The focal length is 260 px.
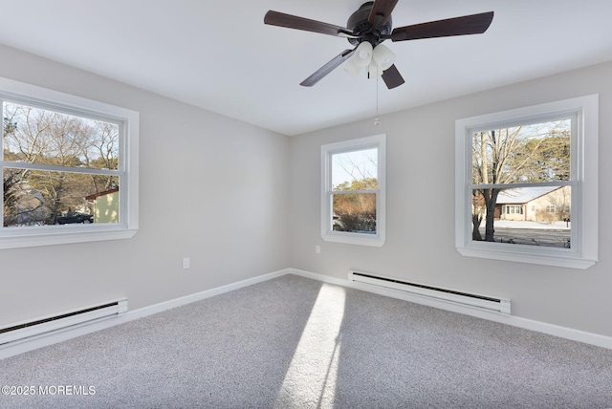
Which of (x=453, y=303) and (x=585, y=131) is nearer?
(x=585, y=131)

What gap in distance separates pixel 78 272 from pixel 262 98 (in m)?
2.43

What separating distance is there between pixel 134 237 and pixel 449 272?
11.2 ft

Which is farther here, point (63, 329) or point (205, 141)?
point (205, 141)

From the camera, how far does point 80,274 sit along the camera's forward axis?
2.33 meters

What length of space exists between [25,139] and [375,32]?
2.80m

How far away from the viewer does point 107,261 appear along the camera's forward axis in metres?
2.48

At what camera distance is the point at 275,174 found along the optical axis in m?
4.23

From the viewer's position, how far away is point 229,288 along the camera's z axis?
350 cm

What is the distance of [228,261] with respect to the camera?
3.52 meters

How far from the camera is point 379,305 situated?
9.95 ft

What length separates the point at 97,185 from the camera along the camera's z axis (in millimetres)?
2516

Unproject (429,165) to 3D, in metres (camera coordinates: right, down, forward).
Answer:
(1.45, -0.45, 3.06)

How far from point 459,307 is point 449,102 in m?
2.25

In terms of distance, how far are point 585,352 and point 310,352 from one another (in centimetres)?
220

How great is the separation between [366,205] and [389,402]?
2435mm

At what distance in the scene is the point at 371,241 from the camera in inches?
138

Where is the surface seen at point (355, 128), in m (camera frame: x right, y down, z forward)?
(0.69, -1.07, 3.68)

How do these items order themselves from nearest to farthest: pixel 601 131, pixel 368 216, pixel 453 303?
pixel 601 131 → pixel 453 303 → pixel 368 216

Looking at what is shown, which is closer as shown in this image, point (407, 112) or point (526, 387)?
point (526, 387)

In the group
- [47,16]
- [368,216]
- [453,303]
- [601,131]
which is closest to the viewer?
[47,16]

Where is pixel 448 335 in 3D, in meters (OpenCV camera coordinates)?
(1.28, 1.18, 2.34)

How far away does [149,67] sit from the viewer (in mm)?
2289
